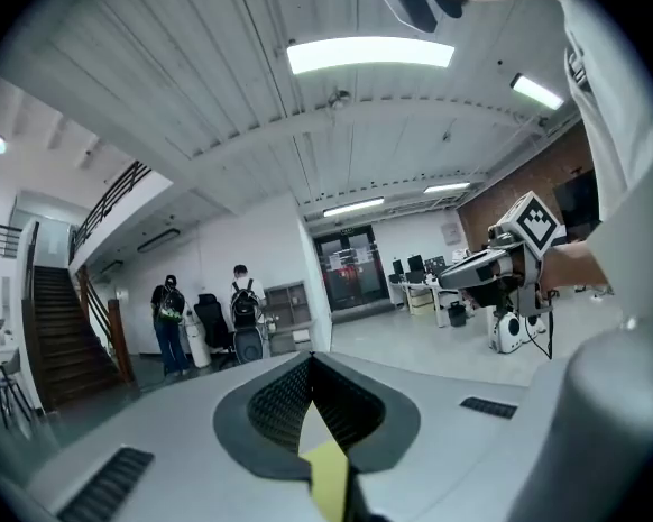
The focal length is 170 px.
The surface at 336,128 sits 1.75 m from the camera.
Measured point to point, the surface at 207,167 and the surface at 336,128 are 1.55 m apart.
The range from the camera to the surface at 310,313 is 2.36 m.
The depth of the surface at 373,271 is 4.38 m.
Of the surface at 391,329 and the surface at 207,167, the camera is closer to the surface at 207,167.
